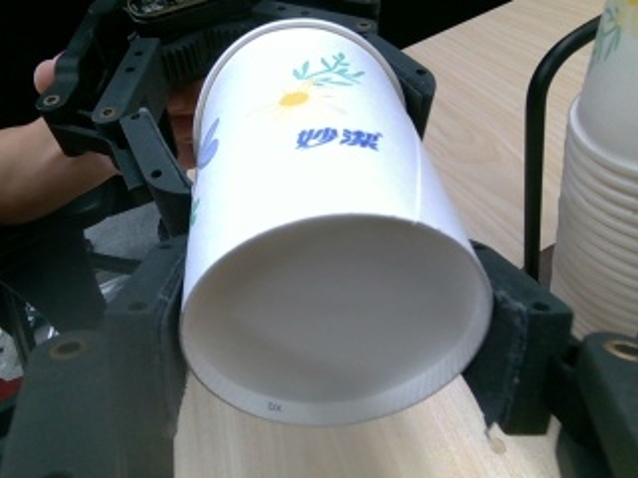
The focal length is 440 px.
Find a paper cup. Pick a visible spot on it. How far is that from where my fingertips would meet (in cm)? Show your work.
Where the fingertips would meet: pixel (312, 263), depth ≈ 11.2 cm
Paper cup: pixel (339, 301), depth ≈ 6.4 cm
Ahead = object depth - fingertip depth = 6.4 - 11.2 = -4.8 cm
Right of the fingertips ≈ 0.0 cm
Down from the fingertips ≈ 0.3 cm
Distance = √(ahead² + right² + down²) = √((-4.8)² + 0.0² + 0.3²) = 4.8 cm
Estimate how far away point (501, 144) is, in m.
0.31
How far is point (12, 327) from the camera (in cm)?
119.9
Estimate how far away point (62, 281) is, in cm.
45.0
